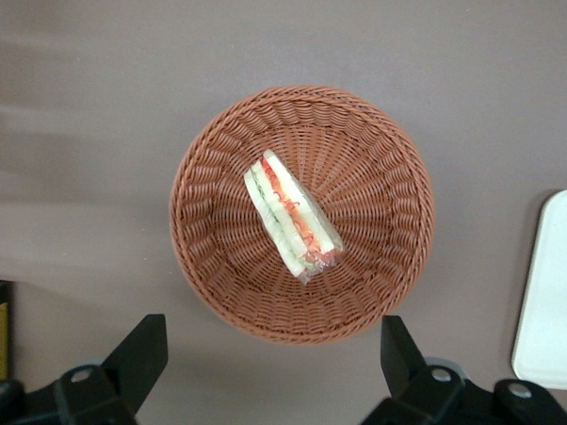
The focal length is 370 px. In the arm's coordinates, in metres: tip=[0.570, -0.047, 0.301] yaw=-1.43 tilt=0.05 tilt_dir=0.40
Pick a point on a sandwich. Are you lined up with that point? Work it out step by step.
Sandwich: at (293, 219)
Spot straight below the gripper: (292, 236)
Error right in the image: about 0.001 m
Error up in the image: about 0.015 m
Image right, in the arm's axes = (cos(yaw), sin(yaw)) = (cos(-1.43), sin(-1.43)) = (0.140, -0.990)
Image up, in the arm's axes = (-sin(yaw), cos(yaw)) = (0.990, 0.140)
Move = error right * image right + error up * image up = 0.001 * (0.140, -0.990) + 0.015 * (0.990, 0.140) = (0.015, 0.001) m
New position = tip + move = (0.570, -0.047) + (0.015, 0.001) = (0.585, -0.046) m
Distance to move = sqrt(0.015^2 + 0.001^2) = 0.015 m
Lined up (within 0.02 m)? 0.015 < 0.02, so yes
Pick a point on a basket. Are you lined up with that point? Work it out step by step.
Basket: at (377, 160)
Spot straight below the gripper: (292, 236)
Error right in the image: about 0.099 m
Error up in the image: about 0.069 m
Image right, in the arm's axes = (cos(yaw), sin(yaw)) = (cos(-1.43), sin(-1.43)) = (0.140, -0.990)
Image up, in the arm's axes = (-sin(yaw), cos(yaw)) = (0.990, 0.140)
Move = error right * image right + error up * image up = 0.099 * (0.140, -0.990) + 0.069 * (0.990, 0.140) = (0.082, -0.088) m
New position = tip + move = (0.570, -0.047) + (0.082, -0.088) = (0.652, -0.135) m
Distance to move = sqrt(0.082^2 + (-0.088)^2) = 0.120 m
Lined up (within 0.02 m)? 0.120 >= 0.02, so no
